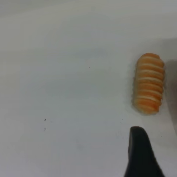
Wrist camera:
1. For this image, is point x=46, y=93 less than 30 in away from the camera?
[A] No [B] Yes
[B] Yes
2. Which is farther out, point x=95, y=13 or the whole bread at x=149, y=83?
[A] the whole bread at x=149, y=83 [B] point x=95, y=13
[B] point x=95, y=13
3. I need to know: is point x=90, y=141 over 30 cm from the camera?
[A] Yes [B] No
[A] Yes
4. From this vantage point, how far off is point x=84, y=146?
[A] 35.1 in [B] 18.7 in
[B] 18.7 in
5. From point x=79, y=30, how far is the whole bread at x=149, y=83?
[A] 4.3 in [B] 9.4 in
[B] 9.4 in
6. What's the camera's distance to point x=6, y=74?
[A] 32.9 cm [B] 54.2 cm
[B] 54.2 cm
